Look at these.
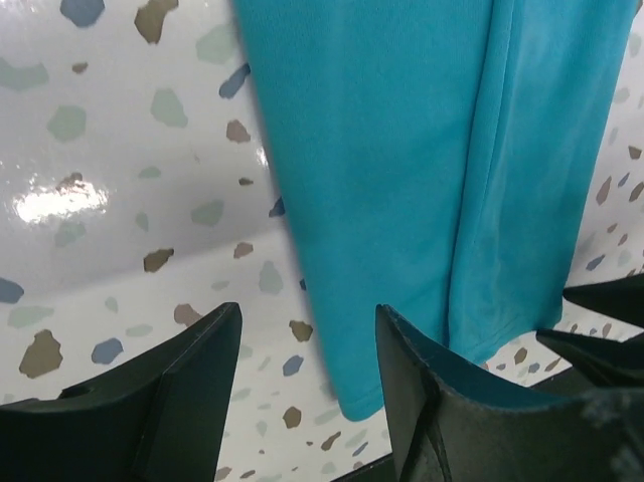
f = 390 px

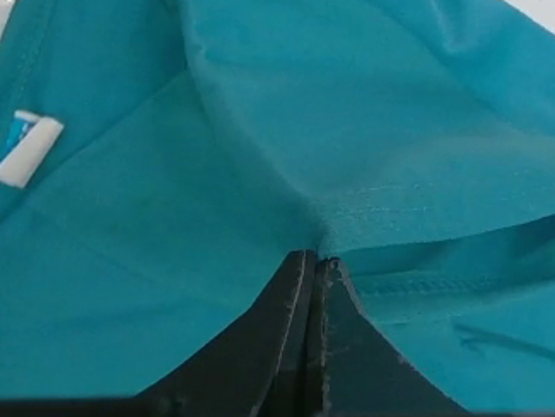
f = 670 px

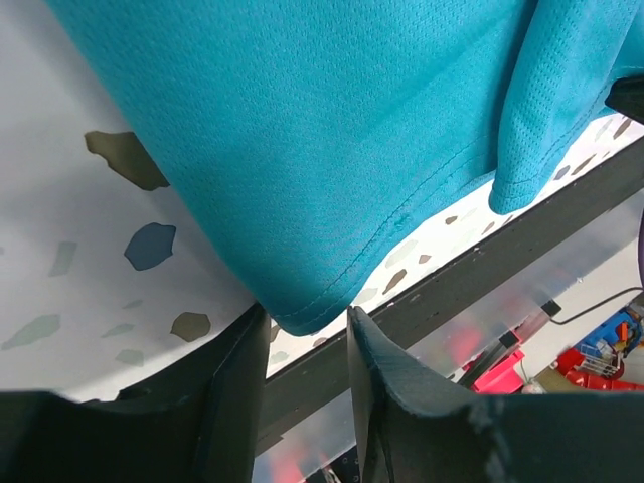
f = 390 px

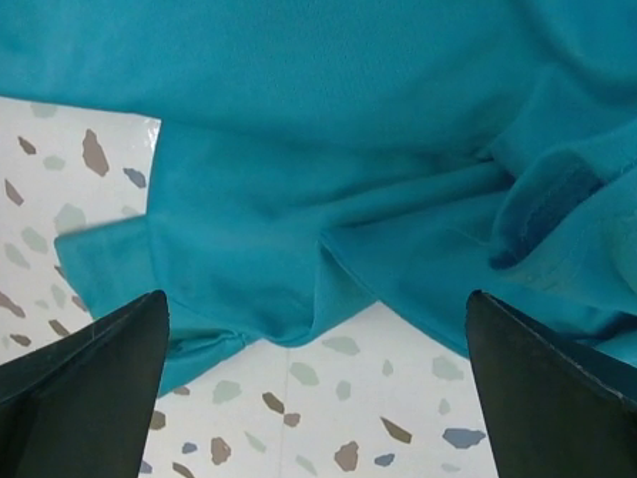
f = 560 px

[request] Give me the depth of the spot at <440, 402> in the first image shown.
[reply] approximately 67 millimeters
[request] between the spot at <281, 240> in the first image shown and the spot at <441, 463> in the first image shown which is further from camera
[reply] the spot at <281, 240> in the first image shown
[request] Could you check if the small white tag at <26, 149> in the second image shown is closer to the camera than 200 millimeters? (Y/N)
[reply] N
